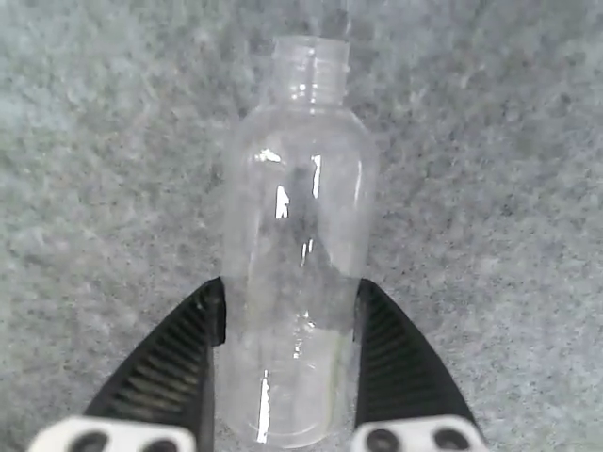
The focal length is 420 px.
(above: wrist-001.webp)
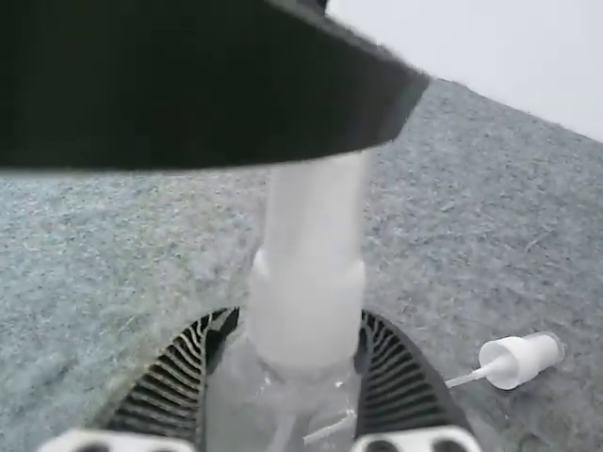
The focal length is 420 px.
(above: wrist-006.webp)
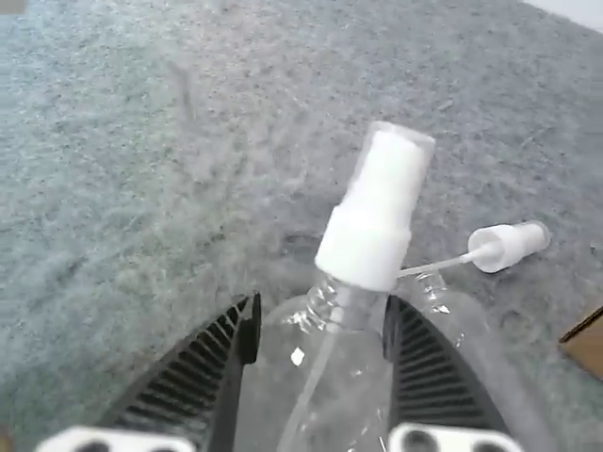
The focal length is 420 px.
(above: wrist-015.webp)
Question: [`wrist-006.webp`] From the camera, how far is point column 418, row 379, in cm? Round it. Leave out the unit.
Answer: 9

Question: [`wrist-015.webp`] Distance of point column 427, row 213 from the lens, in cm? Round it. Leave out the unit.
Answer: 26

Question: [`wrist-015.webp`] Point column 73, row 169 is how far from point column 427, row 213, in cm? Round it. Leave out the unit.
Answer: 22

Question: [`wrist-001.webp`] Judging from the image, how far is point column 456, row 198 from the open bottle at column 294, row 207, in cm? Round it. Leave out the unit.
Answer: 6

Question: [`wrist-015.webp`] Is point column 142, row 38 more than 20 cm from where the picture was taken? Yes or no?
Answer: yes

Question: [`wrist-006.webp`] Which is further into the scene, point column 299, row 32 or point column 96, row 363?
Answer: point column 96, row 363

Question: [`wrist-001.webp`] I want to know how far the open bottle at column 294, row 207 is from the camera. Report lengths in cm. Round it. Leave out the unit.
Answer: 13

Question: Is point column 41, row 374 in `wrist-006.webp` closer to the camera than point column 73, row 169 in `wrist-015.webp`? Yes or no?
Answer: yes

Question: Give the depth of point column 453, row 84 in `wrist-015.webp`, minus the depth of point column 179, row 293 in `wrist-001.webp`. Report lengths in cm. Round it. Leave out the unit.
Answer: 18

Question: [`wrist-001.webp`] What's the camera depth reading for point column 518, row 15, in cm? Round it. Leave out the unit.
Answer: 13

